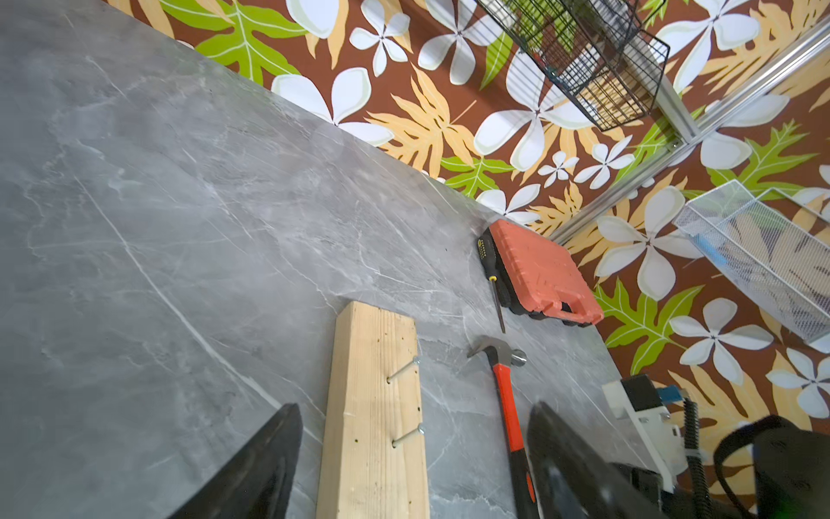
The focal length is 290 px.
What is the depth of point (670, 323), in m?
0.661
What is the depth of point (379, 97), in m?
0.541
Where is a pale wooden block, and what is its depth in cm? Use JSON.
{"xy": [373, 476], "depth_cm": 22.1}
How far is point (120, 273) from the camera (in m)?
0.233
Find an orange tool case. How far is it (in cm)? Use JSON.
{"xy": [543, 289], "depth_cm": 53.2}
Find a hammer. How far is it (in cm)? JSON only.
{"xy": [502, 357], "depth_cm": 42.8}
